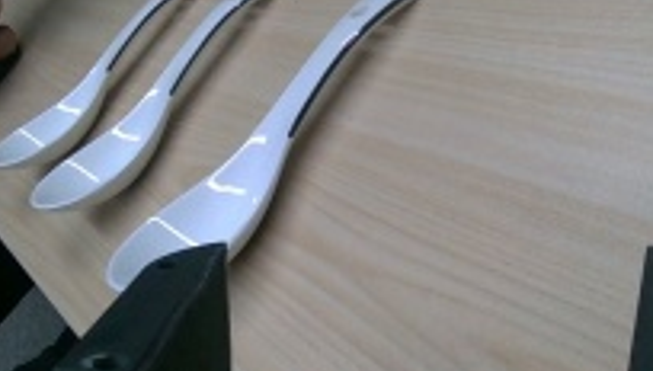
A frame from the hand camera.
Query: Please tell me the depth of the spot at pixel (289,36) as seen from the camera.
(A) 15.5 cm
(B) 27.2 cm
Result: B
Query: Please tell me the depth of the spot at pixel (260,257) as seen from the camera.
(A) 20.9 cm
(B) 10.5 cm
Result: A
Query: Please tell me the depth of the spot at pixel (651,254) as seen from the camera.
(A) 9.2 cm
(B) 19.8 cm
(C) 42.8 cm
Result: A
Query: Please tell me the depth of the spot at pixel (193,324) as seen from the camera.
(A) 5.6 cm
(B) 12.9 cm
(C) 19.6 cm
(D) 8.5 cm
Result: D
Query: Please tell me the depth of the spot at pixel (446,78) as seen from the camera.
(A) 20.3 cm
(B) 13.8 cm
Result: A
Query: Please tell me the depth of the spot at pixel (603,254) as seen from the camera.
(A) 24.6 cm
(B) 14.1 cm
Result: B
